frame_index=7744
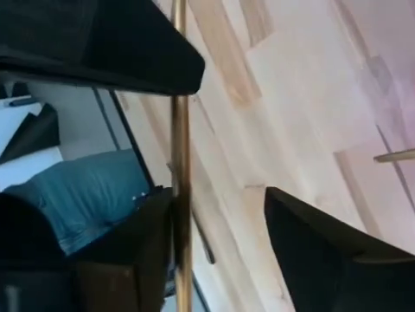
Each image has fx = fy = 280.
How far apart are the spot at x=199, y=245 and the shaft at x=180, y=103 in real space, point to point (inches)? 16.1 inches.
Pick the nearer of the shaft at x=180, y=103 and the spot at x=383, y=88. The shaft at x=180, y=103.
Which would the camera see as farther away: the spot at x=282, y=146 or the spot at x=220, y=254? The spot at x=220, y=254.
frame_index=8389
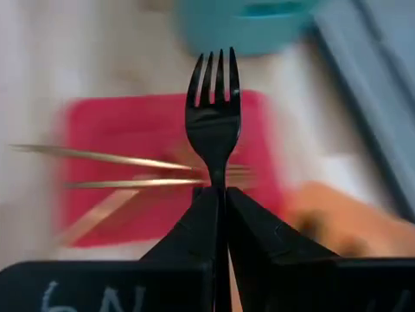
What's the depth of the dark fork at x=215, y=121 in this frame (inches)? 4.3 inches.
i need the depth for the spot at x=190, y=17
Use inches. 11.5 inches.
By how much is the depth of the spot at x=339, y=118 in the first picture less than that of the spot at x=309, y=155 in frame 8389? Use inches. 2.8 inches.
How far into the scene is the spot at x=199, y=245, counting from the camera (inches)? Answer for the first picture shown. 18.3 inches.
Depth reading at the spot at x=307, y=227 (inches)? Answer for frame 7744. 3.0 inches.
